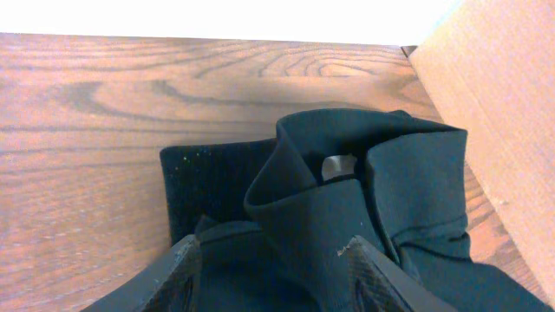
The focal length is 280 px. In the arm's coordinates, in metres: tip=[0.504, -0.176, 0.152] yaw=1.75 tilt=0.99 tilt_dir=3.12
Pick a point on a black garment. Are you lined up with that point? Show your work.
Black garment: at (274, 220)
Going straight down, the gripper lands at: (241, 278)
Error right in the picture ≈ 0.008 m
Error up in the picture ≈ 0.023 m
Picture right, in the arm's axes = (cos(yaw), sin(yaw)) = (cos(1.75), sin(1.75)) = (-0.178, 0.984)
Picture up, in the arm's axes = (-sin(yaw), cos(yaw)) = (-0.984, -0.178)
Move = error right · picture right + error up · picture up = 0.008 · (-0.178, 0.984) + 0.023 · (-0.984, -0.178) = (-0.024, 0.004) m
New position = tip + move = (0.504, -0.176) + (-0.024, 0.004) = (0.480, -0.172) m
Length of the move = √((-0.024)² + 0.004²) = 0.024 m
Lined up (within 0.02 m)? 0.024 ≥ 0.02, so no
